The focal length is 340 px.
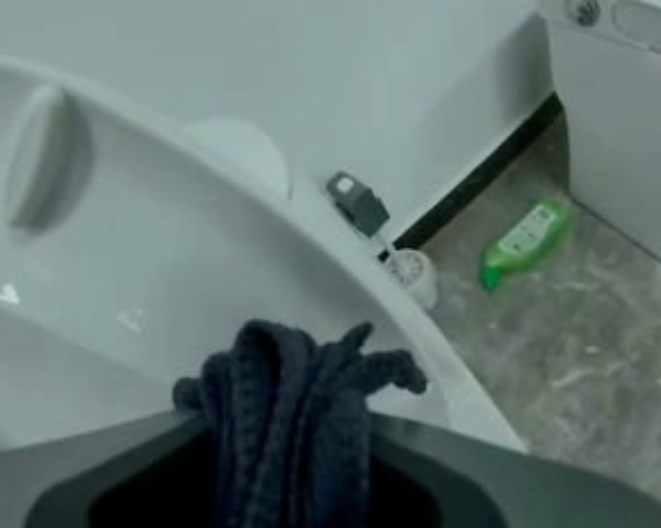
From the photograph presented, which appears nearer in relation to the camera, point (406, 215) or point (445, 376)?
point (445, 376)

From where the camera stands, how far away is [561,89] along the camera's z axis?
0.49 meters

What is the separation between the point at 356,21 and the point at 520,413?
692mm

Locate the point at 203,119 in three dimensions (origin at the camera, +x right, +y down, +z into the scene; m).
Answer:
(-0.156, -0.184, 0.391)

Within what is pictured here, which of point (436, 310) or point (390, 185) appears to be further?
point (436, 310)

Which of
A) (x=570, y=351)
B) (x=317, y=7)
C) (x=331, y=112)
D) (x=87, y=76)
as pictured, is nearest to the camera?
(x=87, y=76)

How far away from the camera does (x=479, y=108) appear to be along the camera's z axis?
638mm

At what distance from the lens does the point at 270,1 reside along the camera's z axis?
34.2 cm

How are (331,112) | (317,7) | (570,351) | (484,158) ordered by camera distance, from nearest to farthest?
(317,7) → (331,112) → (570,351) → (484,158)

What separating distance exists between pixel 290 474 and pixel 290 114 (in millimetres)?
453

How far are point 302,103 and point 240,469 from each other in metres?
0.46

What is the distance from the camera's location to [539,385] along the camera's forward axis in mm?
588

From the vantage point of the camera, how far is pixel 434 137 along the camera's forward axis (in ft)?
2.04

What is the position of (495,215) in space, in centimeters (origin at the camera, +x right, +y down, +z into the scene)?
(38.0, -10.7, 76.7)

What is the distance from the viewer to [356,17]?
40.8cm

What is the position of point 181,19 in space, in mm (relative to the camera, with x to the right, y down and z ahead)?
(-158, -275, 305)

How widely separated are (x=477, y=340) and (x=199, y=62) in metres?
0.68

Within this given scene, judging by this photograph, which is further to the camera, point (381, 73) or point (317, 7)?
point (381, 73)

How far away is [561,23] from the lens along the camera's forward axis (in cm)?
38.2

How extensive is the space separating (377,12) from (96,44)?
0.37 m

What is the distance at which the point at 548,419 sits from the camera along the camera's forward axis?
0.56 meters

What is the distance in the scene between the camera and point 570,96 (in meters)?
0.48

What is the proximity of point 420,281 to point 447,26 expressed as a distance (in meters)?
0.47
